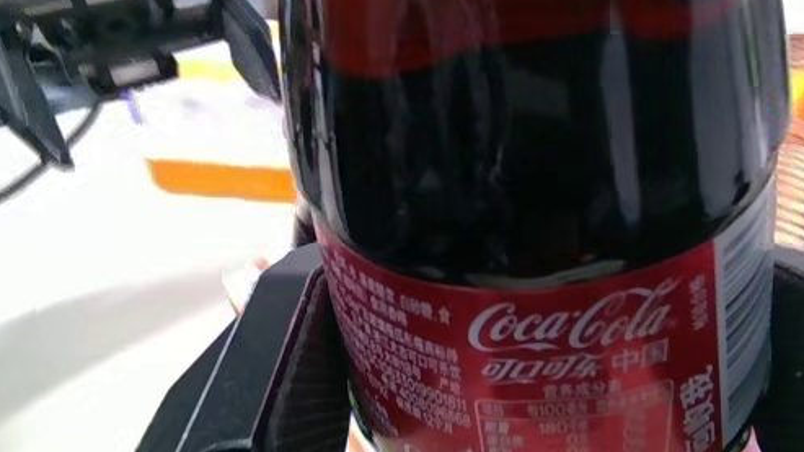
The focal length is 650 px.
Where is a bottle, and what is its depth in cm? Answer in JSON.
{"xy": [600, 351], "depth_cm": 5.7}
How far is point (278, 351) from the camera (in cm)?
6.5
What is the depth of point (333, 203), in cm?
6.2
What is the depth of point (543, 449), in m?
0.062
